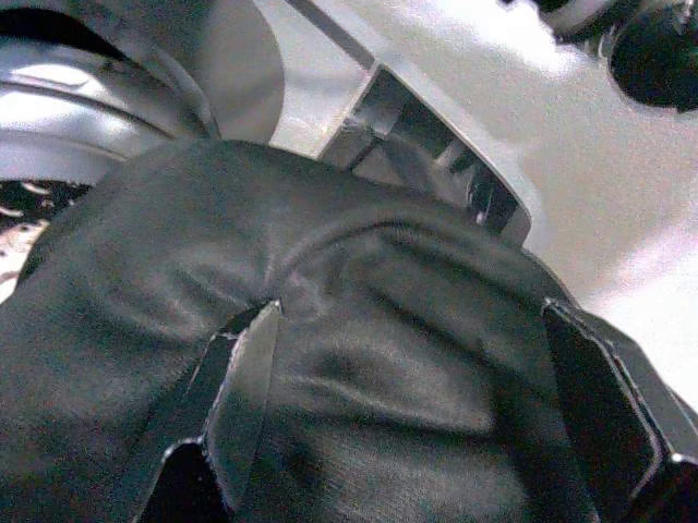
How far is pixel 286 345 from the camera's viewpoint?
0.110m

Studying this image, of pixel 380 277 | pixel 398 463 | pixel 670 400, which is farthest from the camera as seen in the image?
pixel 380 277

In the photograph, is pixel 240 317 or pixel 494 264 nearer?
pixel 240 317

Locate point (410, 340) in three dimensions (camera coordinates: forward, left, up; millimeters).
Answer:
(113, -14, -21)

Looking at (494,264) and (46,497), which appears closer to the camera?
(46,497)

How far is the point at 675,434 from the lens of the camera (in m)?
0.066

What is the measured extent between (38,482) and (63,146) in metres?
0.336

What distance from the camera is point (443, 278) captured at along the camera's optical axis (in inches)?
5.05

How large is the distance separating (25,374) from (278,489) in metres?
0.058

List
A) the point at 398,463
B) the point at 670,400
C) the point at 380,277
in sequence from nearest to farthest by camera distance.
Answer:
1. the point at 670,400
2. the point at 398,463
3. the point at 380,277

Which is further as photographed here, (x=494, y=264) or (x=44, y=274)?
(x=494, y=264)

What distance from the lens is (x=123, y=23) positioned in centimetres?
27.7

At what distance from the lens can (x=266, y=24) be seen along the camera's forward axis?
238 millimetres

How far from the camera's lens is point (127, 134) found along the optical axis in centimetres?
32.8

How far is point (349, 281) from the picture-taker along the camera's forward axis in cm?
12.4

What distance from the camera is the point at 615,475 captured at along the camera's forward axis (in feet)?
0.240

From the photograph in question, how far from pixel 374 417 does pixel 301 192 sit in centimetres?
6.7

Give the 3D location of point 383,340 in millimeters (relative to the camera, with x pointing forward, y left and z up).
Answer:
(112, -7, -21)

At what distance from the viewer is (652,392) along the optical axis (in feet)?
0.241

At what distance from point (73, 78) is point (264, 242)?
0.911ft

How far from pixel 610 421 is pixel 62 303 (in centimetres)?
11.6

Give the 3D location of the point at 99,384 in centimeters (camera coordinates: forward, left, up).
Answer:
(9.1, 5.3, -2.6)

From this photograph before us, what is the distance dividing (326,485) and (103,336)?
59mm
